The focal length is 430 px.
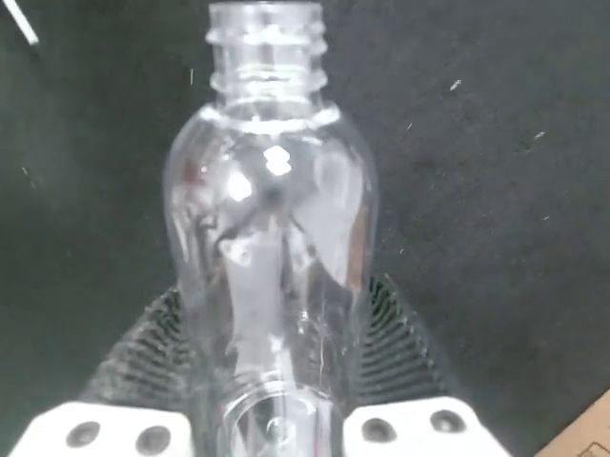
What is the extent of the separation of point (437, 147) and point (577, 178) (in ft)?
0.212

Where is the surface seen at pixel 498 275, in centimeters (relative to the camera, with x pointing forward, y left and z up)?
(19.1, -8.7, -2.3)

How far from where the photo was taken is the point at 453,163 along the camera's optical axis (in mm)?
186

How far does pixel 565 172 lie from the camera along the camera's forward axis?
0.190 meters

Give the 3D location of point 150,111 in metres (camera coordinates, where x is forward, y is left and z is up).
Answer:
(0.176, 0.061, 0.046)

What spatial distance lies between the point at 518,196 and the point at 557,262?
3.4 cm

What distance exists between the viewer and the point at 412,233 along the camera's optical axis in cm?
18.6

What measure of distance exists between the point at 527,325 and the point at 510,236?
41mm

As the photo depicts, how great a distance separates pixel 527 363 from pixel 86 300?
193 mm

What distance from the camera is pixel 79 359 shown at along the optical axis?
0.591 ft

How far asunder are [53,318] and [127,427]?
12.5 cm

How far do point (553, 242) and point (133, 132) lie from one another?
186 millimetres

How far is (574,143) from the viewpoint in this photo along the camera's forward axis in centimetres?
18.9

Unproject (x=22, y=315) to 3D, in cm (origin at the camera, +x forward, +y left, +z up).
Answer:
(17.8, 11.4, -3.8)

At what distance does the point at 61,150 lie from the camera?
17.5cm

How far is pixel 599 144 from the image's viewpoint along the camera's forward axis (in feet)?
0.624

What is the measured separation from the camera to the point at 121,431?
7.5 cm

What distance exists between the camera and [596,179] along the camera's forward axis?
0.191 meters
